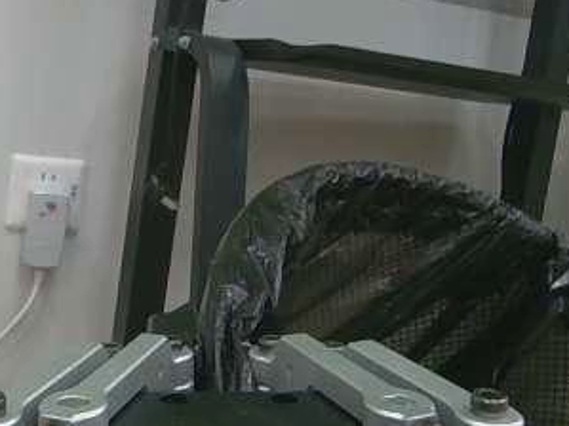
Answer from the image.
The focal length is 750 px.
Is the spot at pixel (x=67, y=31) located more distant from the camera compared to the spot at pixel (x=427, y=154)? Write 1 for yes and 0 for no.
0
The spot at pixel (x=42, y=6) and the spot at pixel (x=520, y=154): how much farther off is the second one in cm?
Roughly 23.4 cm.
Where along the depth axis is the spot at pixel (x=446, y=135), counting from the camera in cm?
Close to 109.5 cm.
